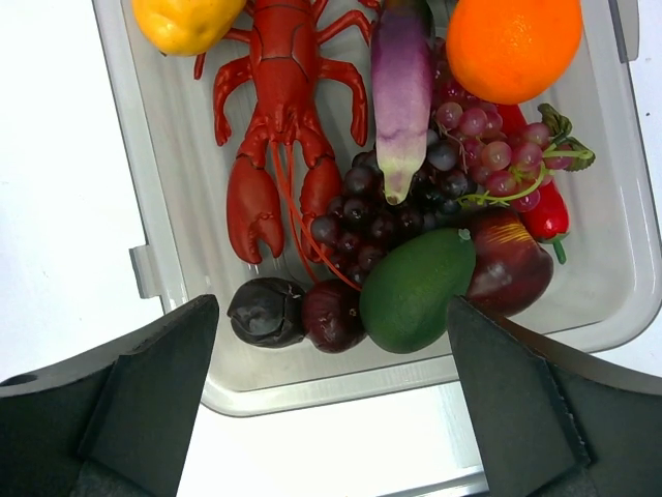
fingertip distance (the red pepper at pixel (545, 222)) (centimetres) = 20.2
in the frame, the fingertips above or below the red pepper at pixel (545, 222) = below
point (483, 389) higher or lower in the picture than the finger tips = lower
